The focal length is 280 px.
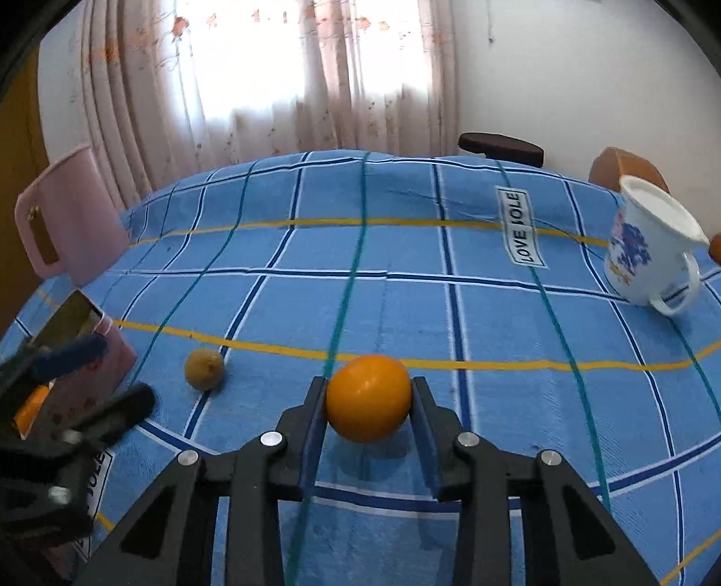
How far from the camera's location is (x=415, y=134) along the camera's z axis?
1720 mm

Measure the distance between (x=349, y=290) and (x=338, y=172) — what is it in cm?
15.4

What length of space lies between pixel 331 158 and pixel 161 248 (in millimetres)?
258

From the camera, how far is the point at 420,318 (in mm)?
181

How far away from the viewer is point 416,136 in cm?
173.4

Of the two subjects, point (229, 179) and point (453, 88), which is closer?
point (229, 179)

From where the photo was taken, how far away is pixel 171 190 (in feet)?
1.180

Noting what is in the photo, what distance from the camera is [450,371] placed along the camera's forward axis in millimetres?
148

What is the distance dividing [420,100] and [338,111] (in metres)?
0.780

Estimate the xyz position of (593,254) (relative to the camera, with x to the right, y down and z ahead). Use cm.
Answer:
(24.1, -4.5, 21.9)

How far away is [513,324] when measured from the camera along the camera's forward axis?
0.552 ft

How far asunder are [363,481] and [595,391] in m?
0.143

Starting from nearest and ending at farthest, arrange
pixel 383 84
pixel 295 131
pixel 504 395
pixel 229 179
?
pixel 504 395, pixel 229 179, pixel 295 131, pixel 383 84

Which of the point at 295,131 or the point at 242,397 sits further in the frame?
the point at 295,131

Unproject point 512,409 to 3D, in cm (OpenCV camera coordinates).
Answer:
(7.9, 5.9, 12.3)

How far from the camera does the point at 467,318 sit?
176 millimetres

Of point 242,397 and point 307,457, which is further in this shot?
point 242,397

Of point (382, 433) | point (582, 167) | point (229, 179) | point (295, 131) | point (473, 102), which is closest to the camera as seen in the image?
point (382, 433)

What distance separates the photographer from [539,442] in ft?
0.345

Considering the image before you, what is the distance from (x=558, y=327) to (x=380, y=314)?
12.6 cm

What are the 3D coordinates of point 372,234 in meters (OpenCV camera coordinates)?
(0.012, -0.055, 0.263)

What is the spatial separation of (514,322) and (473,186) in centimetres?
15.3

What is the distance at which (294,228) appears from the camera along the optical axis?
0.947 ft
